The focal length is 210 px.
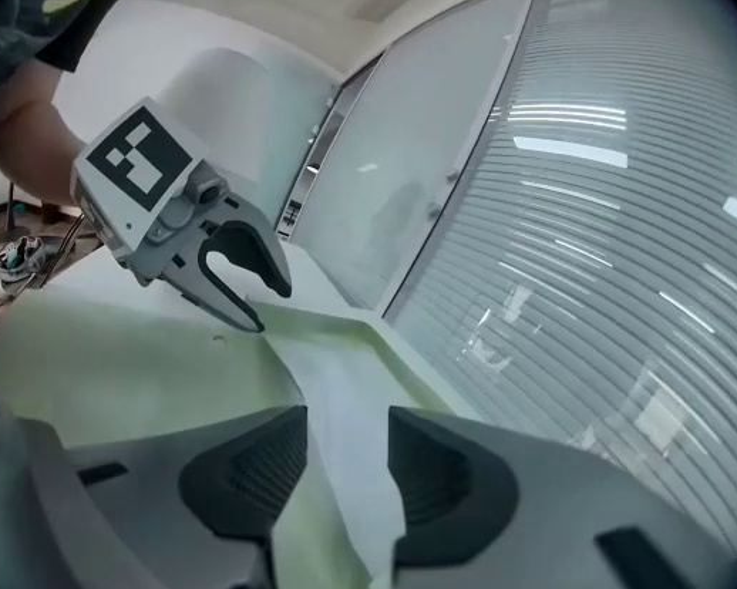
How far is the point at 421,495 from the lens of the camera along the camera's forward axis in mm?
69

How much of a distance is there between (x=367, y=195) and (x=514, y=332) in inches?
22.82

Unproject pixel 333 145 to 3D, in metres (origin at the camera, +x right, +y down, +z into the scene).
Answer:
(-0.169, -0.796, 1.007)

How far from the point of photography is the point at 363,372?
1.059 feet

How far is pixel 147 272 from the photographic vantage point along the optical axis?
10.1 centimetres

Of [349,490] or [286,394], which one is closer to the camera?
[349,490]

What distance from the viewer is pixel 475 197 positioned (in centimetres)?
39.0

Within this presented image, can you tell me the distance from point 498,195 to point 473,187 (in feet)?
0.21

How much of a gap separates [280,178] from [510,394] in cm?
196.5

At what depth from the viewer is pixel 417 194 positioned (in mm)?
508

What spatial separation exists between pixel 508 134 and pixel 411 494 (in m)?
0.55

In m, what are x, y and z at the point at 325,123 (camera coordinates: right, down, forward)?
(-0.317, -1.399, 1.458)

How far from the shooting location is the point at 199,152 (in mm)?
103

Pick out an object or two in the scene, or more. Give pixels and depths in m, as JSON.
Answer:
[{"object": "sheet", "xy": [345, 384], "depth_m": 0.280}]

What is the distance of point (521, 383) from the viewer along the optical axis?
264 millimetres

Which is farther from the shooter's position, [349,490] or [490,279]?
[490,279]

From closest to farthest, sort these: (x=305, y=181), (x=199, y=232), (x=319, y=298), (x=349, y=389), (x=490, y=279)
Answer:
(x=199, y=232), (x=349, y=389), (x=490, y=279), (x=319, y=298), (x=305, y=181)

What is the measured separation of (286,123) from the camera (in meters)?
1.37
